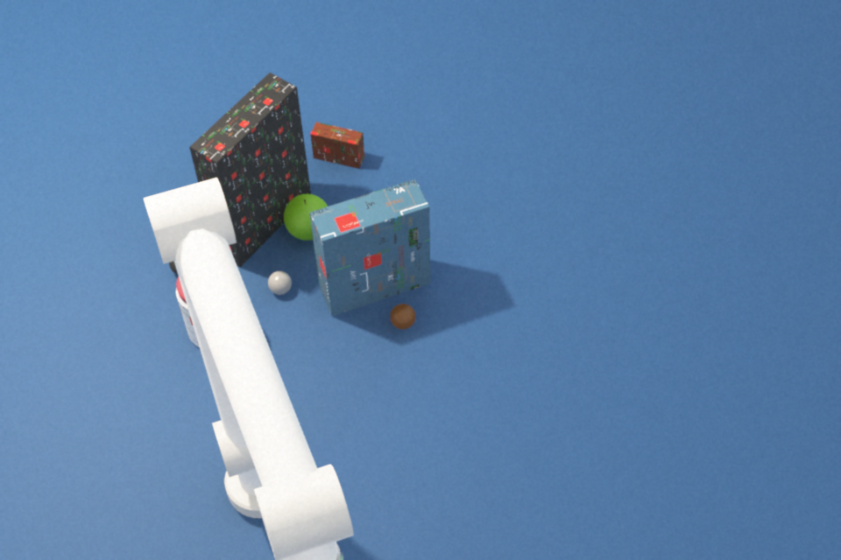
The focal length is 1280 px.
The distance between the lens and the box @ <372, 247> is 2.03 m.
The range from the camera to the ball @ <279, 283> is 2.14 m.
The range from the camera to the spot at pixel <186, 175> is 2.32 m.
